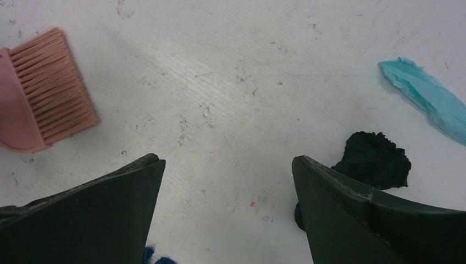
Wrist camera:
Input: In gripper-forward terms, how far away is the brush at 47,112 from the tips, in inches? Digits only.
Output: 4.1
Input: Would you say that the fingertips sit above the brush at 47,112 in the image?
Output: no
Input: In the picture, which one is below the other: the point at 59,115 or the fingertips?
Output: the fingertips
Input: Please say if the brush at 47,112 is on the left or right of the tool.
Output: left
